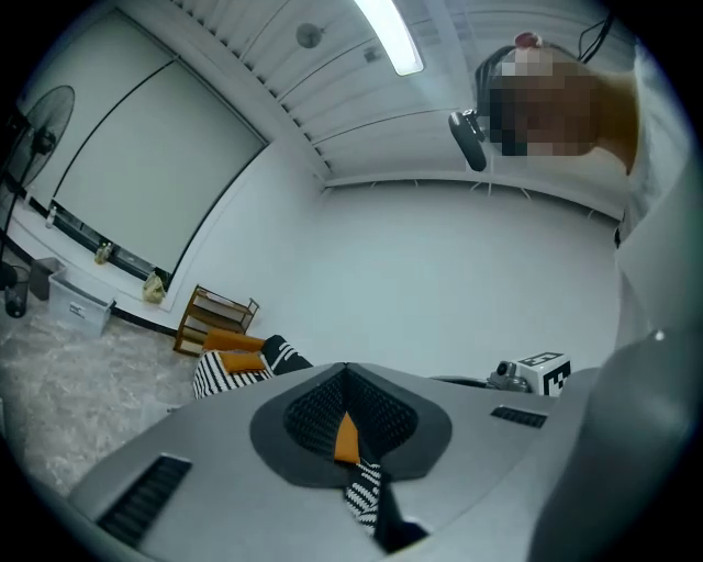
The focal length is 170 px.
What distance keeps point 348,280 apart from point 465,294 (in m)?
0.968

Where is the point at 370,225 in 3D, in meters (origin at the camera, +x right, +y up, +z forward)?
(0.231, 0.578, 1.707)

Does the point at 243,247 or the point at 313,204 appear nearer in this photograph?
the point at 243,247

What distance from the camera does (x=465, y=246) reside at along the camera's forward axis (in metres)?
1.158

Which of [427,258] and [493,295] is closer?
[493,295]

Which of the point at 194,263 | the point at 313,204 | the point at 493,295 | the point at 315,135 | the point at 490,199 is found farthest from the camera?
the point at 313,204

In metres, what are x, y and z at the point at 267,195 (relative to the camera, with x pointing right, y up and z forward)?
(-0.980, 1.014, 1.764)

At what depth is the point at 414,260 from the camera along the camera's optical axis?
131.9cm

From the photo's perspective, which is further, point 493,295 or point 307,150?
point 307,150

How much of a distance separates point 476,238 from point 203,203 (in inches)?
103.55

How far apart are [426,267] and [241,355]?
1615mm

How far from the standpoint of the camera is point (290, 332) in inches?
62.44

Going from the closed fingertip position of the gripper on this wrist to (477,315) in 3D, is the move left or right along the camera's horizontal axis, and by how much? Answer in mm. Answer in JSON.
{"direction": "right", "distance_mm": 847}

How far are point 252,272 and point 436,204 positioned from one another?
2191 mm

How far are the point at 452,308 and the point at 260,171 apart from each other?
2347mm

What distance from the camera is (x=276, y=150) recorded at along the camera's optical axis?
163.9 cm

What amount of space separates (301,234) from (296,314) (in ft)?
3.790

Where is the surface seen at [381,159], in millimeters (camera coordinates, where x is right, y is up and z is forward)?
(381, 1403, 1673)

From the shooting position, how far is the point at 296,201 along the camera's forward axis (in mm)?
2074

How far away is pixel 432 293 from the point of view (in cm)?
114.4

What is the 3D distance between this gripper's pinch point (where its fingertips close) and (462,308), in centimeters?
118.5

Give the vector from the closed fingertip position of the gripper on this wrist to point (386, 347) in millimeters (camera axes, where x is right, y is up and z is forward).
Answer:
(260, -436, 1028)

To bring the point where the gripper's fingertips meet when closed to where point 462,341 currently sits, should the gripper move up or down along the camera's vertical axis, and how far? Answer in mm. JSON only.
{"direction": "down", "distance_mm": 350}

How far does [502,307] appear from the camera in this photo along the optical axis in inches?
34.17

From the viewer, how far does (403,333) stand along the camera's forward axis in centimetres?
112.5

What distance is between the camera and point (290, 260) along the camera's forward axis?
6.837 feet

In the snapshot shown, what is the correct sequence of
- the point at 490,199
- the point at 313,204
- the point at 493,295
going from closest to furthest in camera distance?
the point at 493,295
the point at 490,199
the point at 313,204
